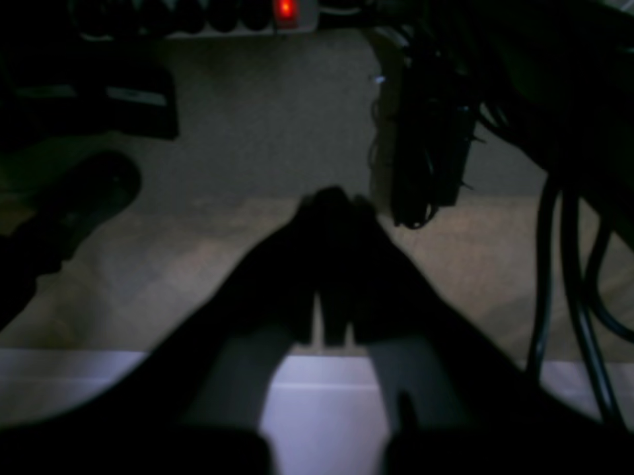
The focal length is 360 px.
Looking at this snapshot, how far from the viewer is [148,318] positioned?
783 mm

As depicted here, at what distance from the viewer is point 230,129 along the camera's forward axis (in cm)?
51.2

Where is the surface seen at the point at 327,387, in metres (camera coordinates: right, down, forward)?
(0.025, 0.333, 0.790)

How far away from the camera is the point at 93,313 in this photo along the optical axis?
781mm

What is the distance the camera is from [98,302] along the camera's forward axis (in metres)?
0.759

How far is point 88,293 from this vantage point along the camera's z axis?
74.3 centimetres

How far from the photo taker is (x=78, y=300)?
759mm

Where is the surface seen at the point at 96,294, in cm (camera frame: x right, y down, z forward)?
(-45.2, 11.7, 74.5)

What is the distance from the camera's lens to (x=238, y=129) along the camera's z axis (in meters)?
0.511

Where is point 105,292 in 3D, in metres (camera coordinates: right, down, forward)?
(-0.429, 0.112, 0.738)

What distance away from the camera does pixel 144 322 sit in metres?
0.790

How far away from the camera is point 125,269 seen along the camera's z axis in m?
0.695
